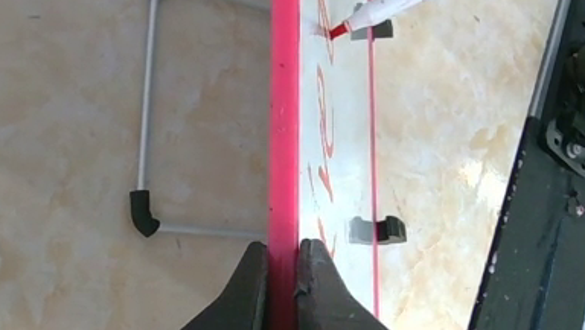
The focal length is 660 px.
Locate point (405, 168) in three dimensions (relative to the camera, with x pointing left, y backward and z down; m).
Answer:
(-0.083, -0.482, 0.002)

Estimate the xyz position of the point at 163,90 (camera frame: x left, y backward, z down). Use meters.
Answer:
(0.075, -0.383, -0.043)

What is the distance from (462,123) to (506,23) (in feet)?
0.41

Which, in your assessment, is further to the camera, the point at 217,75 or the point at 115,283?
the point at 217,75

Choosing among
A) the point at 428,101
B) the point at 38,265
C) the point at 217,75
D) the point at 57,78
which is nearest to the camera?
the point at 38,265

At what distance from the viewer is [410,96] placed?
498 millimetres

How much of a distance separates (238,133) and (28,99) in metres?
0.12

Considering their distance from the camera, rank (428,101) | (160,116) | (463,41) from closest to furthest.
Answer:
1. (160,116)
2. (428,101)
3. (463,41)

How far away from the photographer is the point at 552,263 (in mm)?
550

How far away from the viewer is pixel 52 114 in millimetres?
343

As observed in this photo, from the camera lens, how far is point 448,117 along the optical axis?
0.52 metres

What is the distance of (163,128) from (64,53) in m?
0.07

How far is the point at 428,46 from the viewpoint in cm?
52.0

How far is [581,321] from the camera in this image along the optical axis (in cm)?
55.6

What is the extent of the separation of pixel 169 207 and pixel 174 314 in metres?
0.06

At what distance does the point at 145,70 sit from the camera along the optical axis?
1.239ft

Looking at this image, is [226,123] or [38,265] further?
[226,123]

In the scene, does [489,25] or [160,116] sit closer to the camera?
[160,116]

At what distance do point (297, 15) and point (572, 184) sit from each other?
0.50 m

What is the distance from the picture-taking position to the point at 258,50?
42.5cm

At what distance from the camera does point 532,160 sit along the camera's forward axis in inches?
22.21

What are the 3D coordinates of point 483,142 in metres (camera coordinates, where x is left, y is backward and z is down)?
(-0.155, -0.537, -0.018)

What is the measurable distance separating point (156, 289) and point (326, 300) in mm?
267
